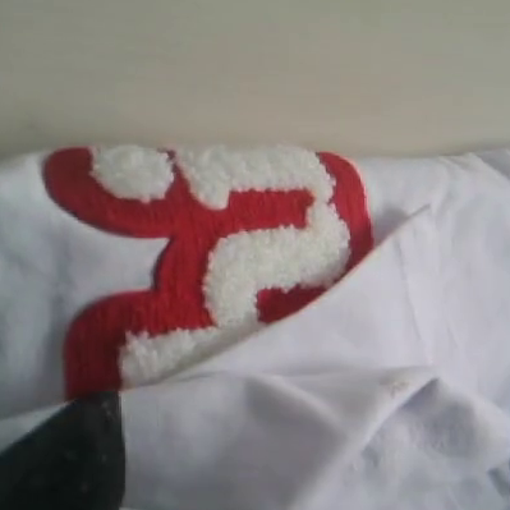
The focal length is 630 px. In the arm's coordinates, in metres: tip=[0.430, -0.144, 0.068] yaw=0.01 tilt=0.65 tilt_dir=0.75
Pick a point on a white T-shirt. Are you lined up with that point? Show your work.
White T-shirt: pixel (332, 439)
Where the gripper would land if lowered straight down: (242, 408)
Offset right in the picture ≈ 0.023 m
Offset up in the picture ≈ -0.008 m
Picture right, in the arm's axes = (cos(yaw), sin(yaw)) = (cos(0.01), sin(0.01)) = (1.000, 0.010)
Picture up, in the arm's axes = (-sin(yaw), cos(yaw)) = (-0.010, 1.000)
Move = offset right * picture right + offset up * picture up = 0.023 * (1.000, 0.010) + (-0.008) * (-0.010, 1.000) = (0.023, -0.008) m
Target = tip + move = (0.430, -0.144) + (0.023, -0.008) = (0.453, -0.152) m
Distance to move = sqrt(0.023^2 + (-0.008)^2) = 0.024 m
Lined up (within 0.02 m)? 0.024 >= 0.02, so no
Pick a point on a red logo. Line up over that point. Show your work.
Red logo: pixel (211, 253)
Where the gripper would land if lowered straight down: (242, 408)
Offset right in the picture ≈ -0.008 m
Offset up in the picture ≈ 0.039 m
Picture right, in the arm's axes = (cos(yaw), sin(yaw)) = (cos(0.01), sin(0.01)) = (1.000, 0.010)
Picture up, in the arm's axes = (-sin(yaw), cos(yaw)) = (-0.010, 1.000)
Move = offset right * picture right + offset up * picture up = -0.008 * (1.000, 0.010) + 0.039 * (-0.010, 1.000) = (-0.008, 0.039) m
Target = tip + move = (0.430, -0.144) + (-0.008, 0.039) = (0.422, -0.105) m
Distance to move = sqrt((-0.008)^2 + 0.039^2) = 0.040 m
Lined up already (within 0.02 m)? 0.040 >= 0.02, so no
